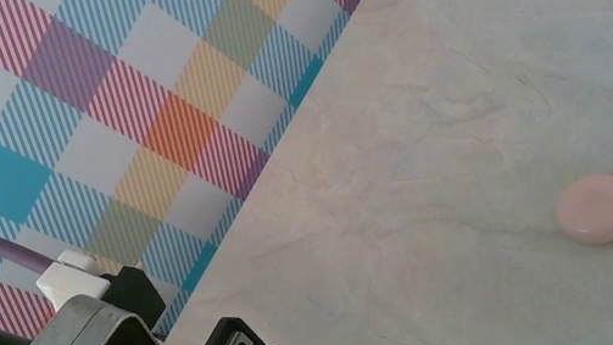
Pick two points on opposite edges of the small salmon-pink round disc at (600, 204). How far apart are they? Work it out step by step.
Actual size: about 4.8 cm
Endpoints: (600, 174), (600, 244)
Apparent size = 244 - 174 = 70 px
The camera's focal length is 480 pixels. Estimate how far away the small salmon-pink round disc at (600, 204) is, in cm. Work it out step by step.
Distance = focal length * actual size / apparent size = 480 * 4.8 / 70 = 32.9 cm
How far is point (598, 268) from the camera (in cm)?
32.1
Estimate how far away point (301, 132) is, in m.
0.681
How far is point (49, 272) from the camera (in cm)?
16.6
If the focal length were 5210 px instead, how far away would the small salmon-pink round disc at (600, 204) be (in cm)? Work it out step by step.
Distance = focal length * actual size / apparent size = 5210 * 4.8 / 70 = 357.3 cm
